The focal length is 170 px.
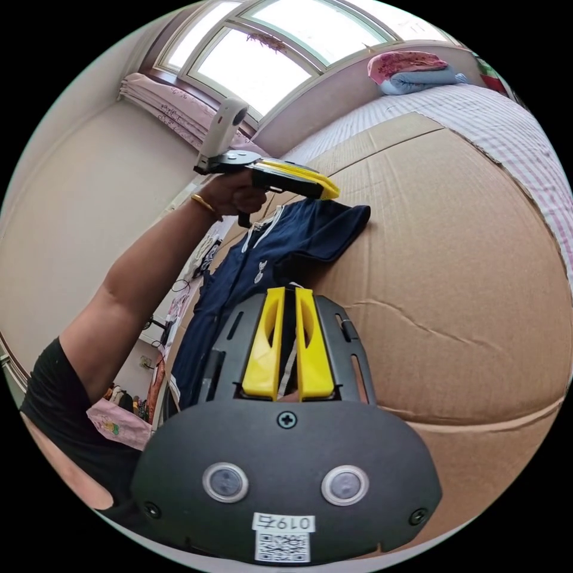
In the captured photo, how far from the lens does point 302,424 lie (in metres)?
0.043

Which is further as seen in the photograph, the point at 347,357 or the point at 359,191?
the point at 359,191

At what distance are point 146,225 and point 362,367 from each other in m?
2.204

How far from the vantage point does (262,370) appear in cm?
6.6

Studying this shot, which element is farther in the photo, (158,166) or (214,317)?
(158,166)

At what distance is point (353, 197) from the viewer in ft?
0.943

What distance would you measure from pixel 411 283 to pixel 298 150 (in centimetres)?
169.3

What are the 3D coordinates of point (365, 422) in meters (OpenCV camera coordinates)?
(0.026, 0.043, 0.041)

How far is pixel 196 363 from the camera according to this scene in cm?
42.1

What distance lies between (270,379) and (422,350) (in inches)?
5.29

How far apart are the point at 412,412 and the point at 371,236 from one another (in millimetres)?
215

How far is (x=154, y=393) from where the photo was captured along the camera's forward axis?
0.960 m

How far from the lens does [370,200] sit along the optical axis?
0.248 m

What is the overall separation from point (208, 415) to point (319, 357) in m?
0.051

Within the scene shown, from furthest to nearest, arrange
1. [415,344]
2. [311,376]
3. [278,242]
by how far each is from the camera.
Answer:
[278,242], [415,344], [311,376]

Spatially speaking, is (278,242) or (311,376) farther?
(278,242)

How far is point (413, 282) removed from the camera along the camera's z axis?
145 mm

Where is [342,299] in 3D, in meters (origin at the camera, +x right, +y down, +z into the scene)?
(0.071, 0.010, 0.203)

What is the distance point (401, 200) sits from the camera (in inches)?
7.77

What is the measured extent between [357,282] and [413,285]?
0.069m

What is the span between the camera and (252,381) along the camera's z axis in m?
0.062

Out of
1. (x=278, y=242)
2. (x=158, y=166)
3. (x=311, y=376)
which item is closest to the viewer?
(x=311, y=376)

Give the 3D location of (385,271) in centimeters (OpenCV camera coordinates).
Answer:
(11.6, -2.4, 17.4)
